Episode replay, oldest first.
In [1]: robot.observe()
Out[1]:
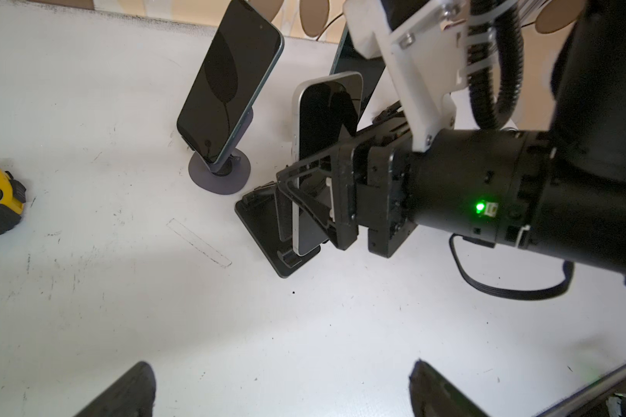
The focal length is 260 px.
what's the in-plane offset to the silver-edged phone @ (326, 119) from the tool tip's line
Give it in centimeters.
3.5 to the right / 7.0 up
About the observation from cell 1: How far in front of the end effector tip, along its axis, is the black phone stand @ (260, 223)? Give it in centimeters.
24.9
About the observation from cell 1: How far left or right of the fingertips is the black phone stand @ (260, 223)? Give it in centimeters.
2.7 to the left
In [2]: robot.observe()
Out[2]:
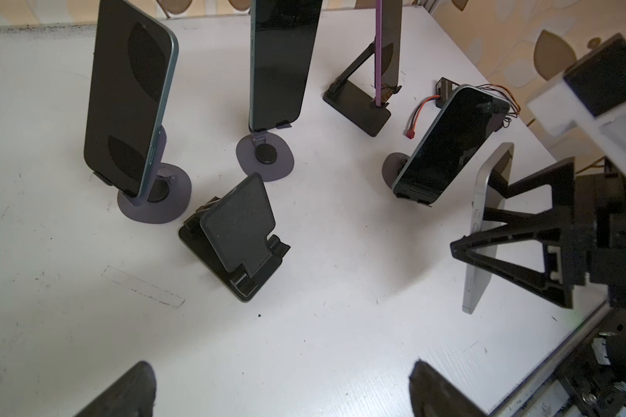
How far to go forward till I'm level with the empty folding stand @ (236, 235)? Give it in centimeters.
14.6
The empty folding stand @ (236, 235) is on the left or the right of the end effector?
left
